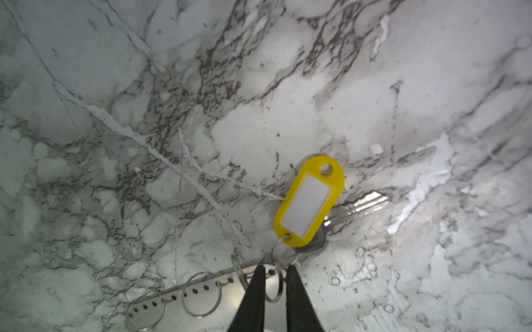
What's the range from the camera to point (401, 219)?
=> ~90 mm
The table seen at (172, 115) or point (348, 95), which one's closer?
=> point (348, 95)
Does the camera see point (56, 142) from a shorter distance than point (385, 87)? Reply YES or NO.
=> NO
